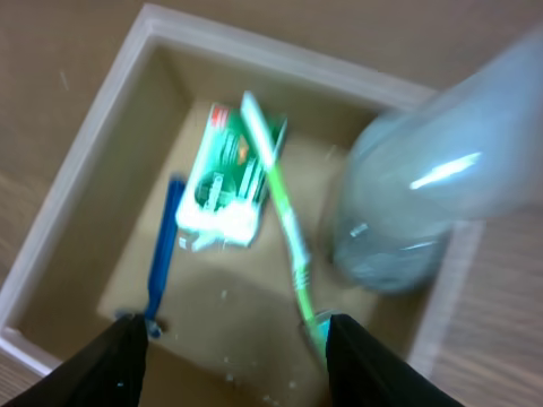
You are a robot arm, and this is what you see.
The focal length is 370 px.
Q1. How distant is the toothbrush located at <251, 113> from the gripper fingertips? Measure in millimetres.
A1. Something like 181mm.

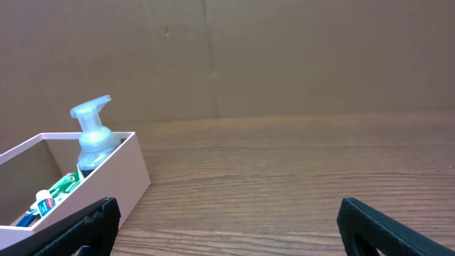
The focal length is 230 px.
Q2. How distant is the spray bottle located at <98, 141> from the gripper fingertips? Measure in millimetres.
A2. Something like 275mm.

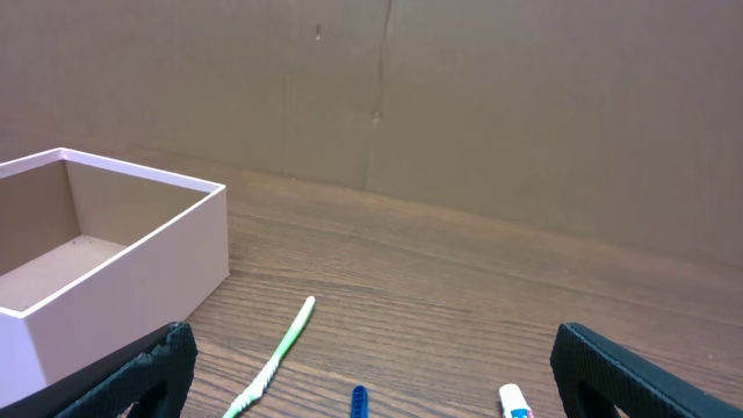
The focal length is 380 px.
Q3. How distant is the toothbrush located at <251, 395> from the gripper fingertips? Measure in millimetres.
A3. Something like 217mm.

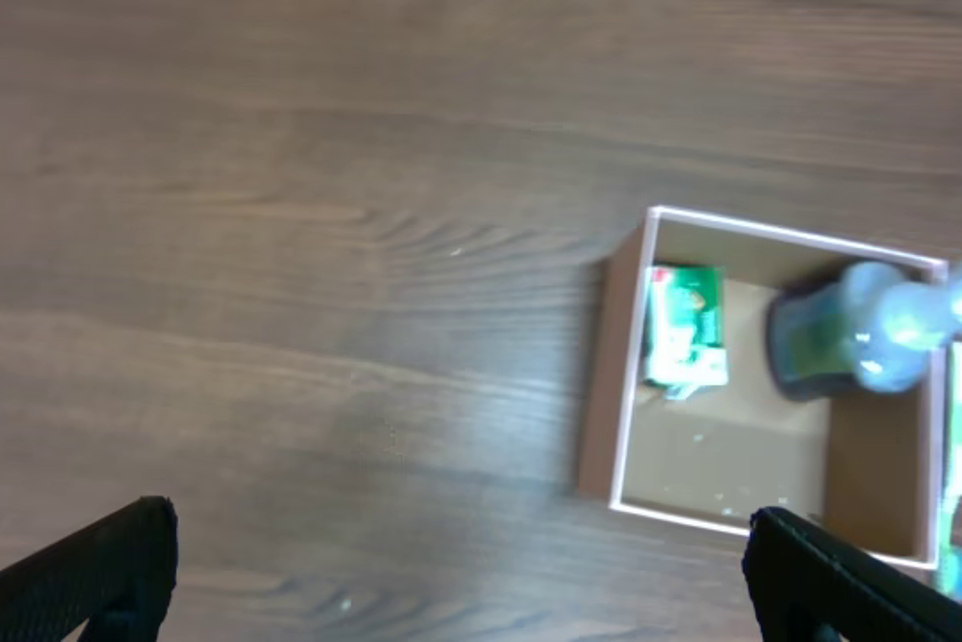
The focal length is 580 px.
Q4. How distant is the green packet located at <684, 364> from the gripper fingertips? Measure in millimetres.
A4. Something like 357mm.

